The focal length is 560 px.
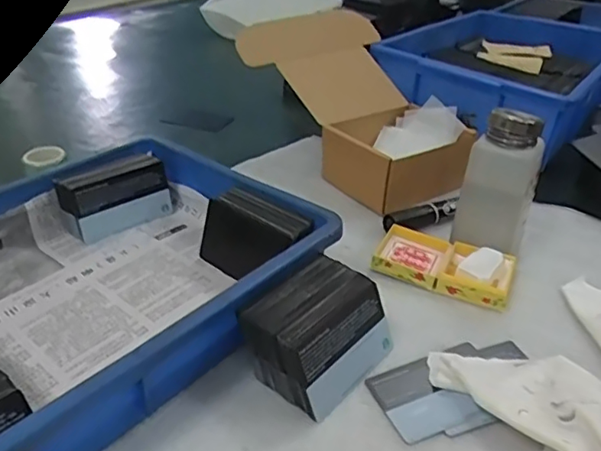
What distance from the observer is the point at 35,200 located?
47.3cm

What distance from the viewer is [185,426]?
1.104 feet

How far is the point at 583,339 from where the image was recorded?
391 mm

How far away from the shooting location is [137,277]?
445mm

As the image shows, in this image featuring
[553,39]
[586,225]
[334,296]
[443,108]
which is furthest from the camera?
[553,39]

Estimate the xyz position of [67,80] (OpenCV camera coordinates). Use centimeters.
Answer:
(-77.1, -48.0, 185.6)

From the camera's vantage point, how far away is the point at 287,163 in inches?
24.36

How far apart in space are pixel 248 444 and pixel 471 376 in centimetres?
14.5

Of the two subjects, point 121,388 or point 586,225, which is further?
point 586,225

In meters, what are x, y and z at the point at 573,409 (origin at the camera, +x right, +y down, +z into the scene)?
(0.156, 0.106, 0.322)

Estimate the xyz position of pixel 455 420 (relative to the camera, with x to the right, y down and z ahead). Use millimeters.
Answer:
(94, 119, 340)

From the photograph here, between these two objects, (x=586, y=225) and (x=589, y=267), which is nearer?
(x=589, y=267)

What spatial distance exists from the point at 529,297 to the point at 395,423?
0.542 feet

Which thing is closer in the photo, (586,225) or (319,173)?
(586,225)

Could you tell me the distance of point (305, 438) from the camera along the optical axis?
33.1cm

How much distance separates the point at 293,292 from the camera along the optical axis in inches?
14.31

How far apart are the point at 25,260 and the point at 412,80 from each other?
444mm

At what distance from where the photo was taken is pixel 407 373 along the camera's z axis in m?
0.370

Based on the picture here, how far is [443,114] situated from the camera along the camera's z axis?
58.1 cm

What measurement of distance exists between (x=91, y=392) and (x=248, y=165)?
380 mm

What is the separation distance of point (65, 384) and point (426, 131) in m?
0.419

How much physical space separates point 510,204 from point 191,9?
0.875 m

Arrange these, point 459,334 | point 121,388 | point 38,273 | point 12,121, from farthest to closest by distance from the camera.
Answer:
point 12,121 → point 38,273 → point 459,334 → point 121,388
